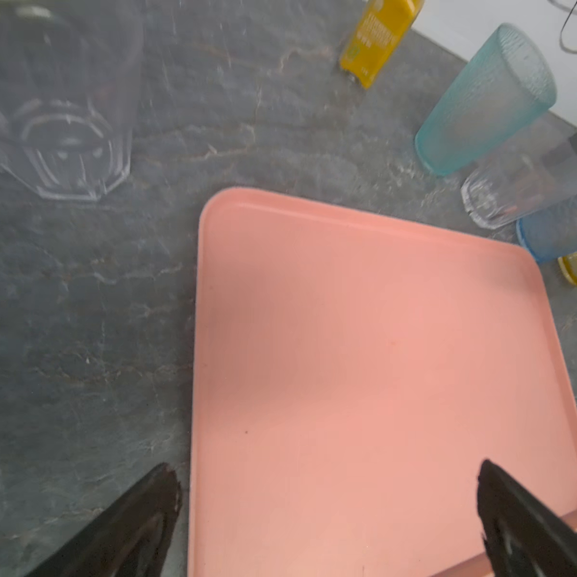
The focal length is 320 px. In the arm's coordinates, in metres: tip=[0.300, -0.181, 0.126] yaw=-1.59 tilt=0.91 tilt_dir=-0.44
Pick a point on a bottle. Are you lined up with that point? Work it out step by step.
Bottle: pixel (384, 25)
Spot straight below the gripper: (232, 448)
Error right in the picture ≈ 0.091 m
Error up in the picture ≈ 0.330 m
Picture right, in the arm's axes = (cos(yaw), sin(yaw)) = (cos(-1.59), sin(-1.59)) = (-0.019, -1.000)
Picture up, in the arm's axes = (-sin(yaw), cos(yaw)) = (1.000, -0.019)
Move = error right · picture right + error up · picture up = 0.091 · (-0.019, -1.000) + 0.330 · (1.000, -0.019) = (0.328, -0.097) m
New position = tip + move = (0.300, -0.181) + (0.328, -0.097) = (0.628, -0.278) m
Length of the move = √(0.328² + (-0.097)²) = 0.342 m
Lined up (within 0.02 m)? 0.342 ≥ 0.02, so no
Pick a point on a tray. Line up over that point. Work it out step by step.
Tray: pixel (381, 365)
Spot straight below the gripper: (232, 448)
Error right in the picture ≈ 0.111 m
Error up in the picture ≈ 0.052 m
Picture right, in the arm's axes = (cos(yaw), sin(yaw)) = (cos(-1.59), sin(-1.59)) = (-0.019, -1.000)
Picture up, in the arm's axes = (-sin(yaw), cos(yaw)) = (1.000, -0.019)
Move = error right · picture right + error up · picture up = 0.111 · (-0.019, -1.000) + 0.052 · (1.000, -0.019) = (0.050, -0.112) m
New position = tip + move = (0.300, -0.181) + (0.050, -0.112) = (0.350, -0.293) m
Length of the move = √(0.050² + (-0.112)²) = 0.123 m
Lined up before moving (within 0.02 m)? 0.123 ≥ 0.02, so no
